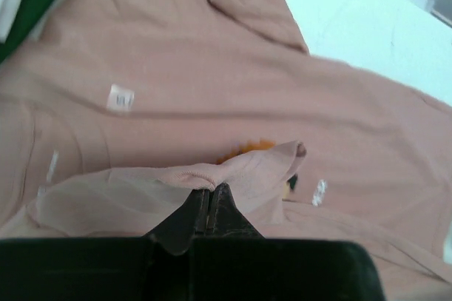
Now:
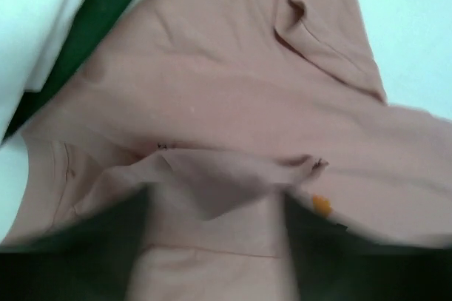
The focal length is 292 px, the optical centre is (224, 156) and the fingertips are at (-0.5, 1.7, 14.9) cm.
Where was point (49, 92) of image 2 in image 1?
[10, 47]
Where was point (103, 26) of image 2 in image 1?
out of view
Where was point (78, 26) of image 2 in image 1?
out of view
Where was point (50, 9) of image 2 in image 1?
out of view
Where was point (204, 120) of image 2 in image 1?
[156, 78]
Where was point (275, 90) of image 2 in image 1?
[214, 48]
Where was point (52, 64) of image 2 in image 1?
[14, 15]
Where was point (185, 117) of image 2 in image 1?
[138, 75]
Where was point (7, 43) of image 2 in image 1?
out of view
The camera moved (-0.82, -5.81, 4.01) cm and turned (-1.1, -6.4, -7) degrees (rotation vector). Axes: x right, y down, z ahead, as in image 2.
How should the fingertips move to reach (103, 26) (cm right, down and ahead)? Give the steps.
In image 1: out of view, so can't triangulate
Estimated depth: about 15.9 cm
Right of the camera: about -6.7 cm
Down from the camera: about -7.2 cm
From the fingertips = (right, down, depth) - fingertips = (-6.7, -7.2, 15.9) - (-0.5, 1.7, 14.9) = (-6.2, -8.9, 1.0) cm
Would the fingertips close on that exact spot? no
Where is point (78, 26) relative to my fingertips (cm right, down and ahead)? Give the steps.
In image 1: out of view, so can't triangulate
Estimated depth: about 15.5 cm
Right of the camera: about -7.9 cm
Down from the camera: about -7.0 cm
From the fingertips = (right, down, depth) - fingertips = (-7.9, -7.0, 15.5) - (-0.5, 1.7, 14.9) = (-7.4, -8.7, 0.6) cm
Would the fingertips close on that exact spot? no
